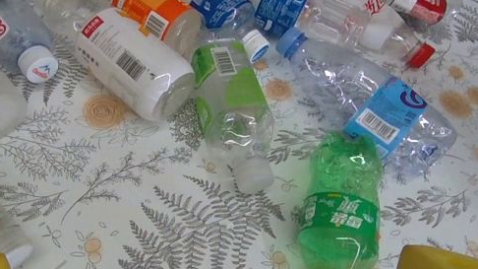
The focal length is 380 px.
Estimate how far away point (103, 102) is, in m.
0.379
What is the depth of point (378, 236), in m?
0.292
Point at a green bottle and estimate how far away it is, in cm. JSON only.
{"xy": [338, 239], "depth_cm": 28.4}
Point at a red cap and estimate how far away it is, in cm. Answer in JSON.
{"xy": [425, 52], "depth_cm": 45.5}
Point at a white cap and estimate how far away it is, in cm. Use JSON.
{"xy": [38, 65], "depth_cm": 34.8}
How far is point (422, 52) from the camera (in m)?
0.455
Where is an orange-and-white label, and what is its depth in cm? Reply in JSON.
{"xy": [154, 8], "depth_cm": 37.7}
